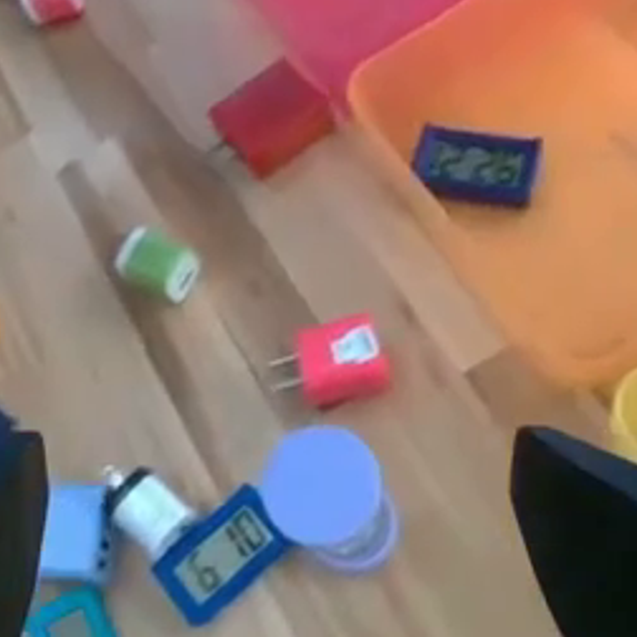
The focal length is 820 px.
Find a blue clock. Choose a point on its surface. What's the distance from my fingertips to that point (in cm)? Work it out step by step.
Where the fingertips would meet: at (296, 457), depth: about 10.9 cm
Blue clock: at (233, 544), depth: about 38.5 cm
Ahead = object depth - fingertip depth = 38.5 - 10.9 = 27.6 cm
Right of the fingertips: about -0.3 cm
Down from the fingertips: about 8.8 cm
Straight-line distance = sqrt(ahead^2 + right^2 + down^2) = sqrt(27.6^2 + (-0.3)^2 + 8.8^2) = 29.0 cm
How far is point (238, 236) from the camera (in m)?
0.46
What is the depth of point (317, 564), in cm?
38.2
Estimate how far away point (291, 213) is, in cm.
46.0
